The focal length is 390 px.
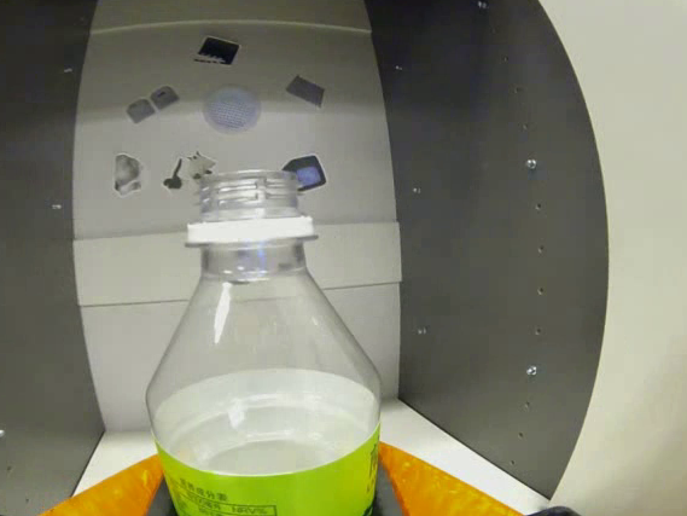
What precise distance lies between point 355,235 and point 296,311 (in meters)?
0.330

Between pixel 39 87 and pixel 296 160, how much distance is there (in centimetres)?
27.8

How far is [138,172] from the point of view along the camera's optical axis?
0.353 meters

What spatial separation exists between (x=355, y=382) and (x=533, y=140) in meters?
0.241

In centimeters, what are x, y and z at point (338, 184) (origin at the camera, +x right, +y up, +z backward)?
(-0.4, 9.3, -42.3)

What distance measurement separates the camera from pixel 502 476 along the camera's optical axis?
25.7cm

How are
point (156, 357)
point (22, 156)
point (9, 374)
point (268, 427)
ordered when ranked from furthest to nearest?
point (156, 357) → point (22, 156) → point (9, 374) → point (268, 427)

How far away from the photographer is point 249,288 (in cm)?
9.0

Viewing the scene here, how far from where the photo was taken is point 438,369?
1.229 feet

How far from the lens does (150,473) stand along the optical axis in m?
0.098

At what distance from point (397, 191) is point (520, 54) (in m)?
0.236

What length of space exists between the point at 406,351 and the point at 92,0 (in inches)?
24.60

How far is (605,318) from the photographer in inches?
7.73

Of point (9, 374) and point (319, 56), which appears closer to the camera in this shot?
point (9, 374)

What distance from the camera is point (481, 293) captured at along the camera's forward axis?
31.6 cm

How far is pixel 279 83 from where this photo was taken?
0.407 m

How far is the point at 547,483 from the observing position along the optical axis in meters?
0.217

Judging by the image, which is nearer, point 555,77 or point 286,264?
point 286,264

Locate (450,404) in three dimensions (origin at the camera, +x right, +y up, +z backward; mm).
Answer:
(113, -162, -352)

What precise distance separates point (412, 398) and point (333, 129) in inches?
14.30

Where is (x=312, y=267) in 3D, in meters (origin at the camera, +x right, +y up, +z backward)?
(-0.032, -0.011, -0.402)

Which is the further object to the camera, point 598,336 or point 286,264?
point 598,336

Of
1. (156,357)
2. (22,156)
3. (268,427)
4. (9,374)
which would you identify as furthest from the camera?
(156,357)
